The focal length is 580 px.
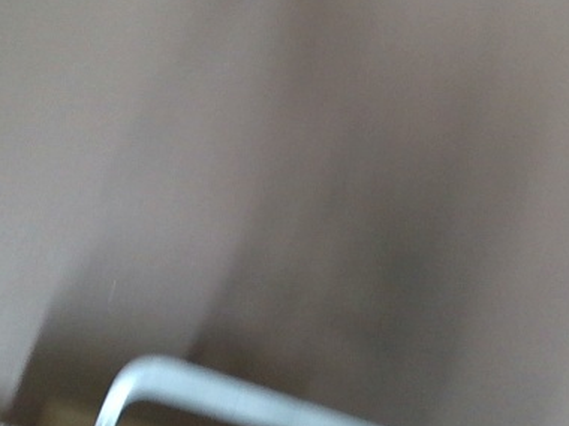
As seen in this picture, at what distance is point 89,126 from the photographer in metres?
0.393

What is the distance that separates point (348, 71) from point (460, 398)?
25.7cm

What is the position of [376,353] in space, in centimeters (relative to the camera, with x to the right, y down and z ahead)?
(6.6, 10.1, 40.9)

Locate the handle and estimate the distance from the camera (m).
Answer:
(295,423), 0.394 m

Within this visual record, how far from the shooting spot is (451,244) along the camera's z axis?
1.411 ft

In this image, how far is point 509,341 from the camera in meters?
0.430

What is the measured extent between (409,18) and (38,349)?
0.351 meters

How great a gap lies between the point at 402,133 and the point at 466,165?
0.187 feet

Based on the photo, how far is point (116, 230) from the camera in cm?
38.7

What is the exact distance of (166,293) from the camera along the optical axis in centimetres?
38.9

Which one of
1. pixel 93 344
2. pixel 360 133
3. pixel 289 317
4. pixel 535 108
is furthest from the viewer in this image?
pixel 535 108

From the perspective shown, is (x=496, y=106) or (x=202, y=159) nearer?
(x=202, y=159)

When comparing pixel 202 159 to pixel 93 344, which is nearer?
pixel 93 344

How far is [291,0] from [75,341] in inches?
10.97

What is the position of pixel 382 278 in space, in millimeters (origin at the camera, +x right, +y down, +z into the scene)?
(72, 48, 417)

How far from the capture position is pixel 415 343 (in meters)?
0.416

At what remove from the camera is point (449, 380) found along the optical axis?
41.7 cm

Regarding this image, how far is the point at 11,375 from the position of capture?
365 millimetres
